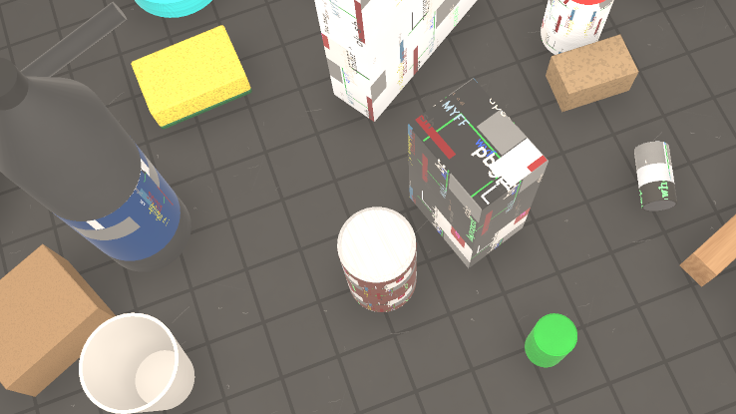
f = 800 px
How far does the sponge located at 190,77 lie from the point of view of this shot, in meters? Leave out the unit.
Answer:
0.826
Let me check the distance from the block located at 724,245 to the can located at 378,258. Use meters. Leave out the unit.
Answer:
0.324
Would you say the spot at pixel 23,397 is behind the spot at pixel 398,253, depth-wise, from the camera's view?
Answer:
Yes
Please identify which of the can located at 378,258 and the spot at pixel 524,102 is nearest the camera.
Answer:
can located at 378,258
